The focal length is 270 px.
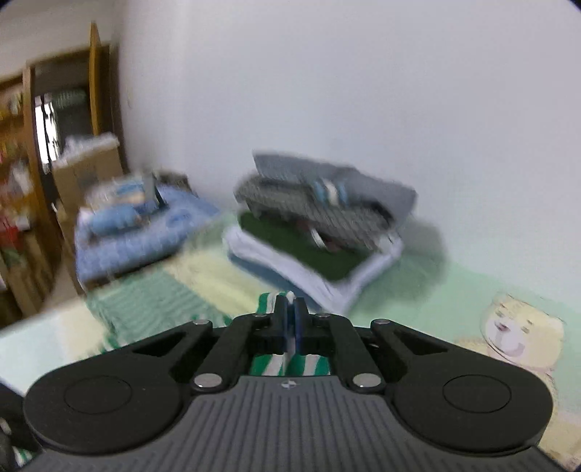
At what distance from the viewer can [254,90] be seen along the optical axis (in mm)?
590

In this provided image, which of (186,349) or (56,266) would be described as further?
(56,266)

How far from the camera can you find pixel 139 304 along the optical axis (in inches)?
13.61

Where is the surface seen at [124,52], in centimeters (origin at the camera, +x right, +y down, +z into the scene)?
(-108.4, -121.5, 123.0)

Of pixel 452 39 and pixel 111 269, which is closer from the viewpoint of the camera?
pixel 452 39

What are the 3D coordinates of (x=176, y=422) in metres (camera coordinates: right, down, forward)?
(-0.022, 0.036, 0.041)

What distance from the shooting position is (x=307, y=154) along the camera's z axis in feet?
1.812

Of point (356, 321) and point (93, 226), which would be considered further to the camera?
point (93, 226)

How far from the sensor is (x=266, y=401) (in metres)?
0.050

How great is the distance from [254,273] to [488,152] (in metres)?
0.409

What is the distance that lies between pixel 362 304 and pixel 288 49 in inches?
20.43

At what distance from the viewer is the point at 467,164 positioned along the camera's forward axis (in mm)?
336

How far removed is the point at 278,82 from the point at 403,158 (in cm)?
32.3

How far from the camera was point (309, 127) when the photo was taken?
52.3 cm

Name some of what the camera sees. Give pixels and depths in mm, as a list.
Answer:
- sheet [418, 301]: 345 mm
- shirt [153, 301]: 354 mm

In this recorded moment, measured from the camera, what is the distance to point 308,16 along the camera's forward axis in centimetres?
41.1

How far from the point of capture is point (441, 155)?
364 millimetres

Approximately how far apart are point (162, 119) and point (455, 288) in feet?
3.971
